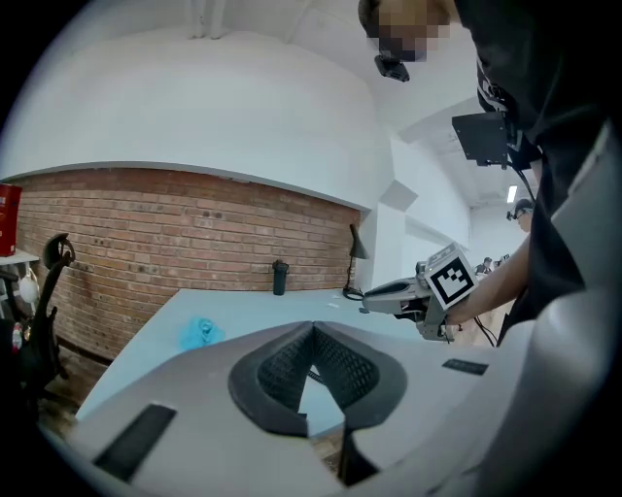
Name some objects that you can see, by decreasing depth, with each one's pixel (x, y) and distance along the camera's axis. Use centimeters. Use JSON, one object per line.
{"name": "black desk lamp", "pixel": [358, 250], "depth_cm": 95.0}
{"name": "blue plastic bag", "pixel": [199, 332], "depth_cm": 32.6}

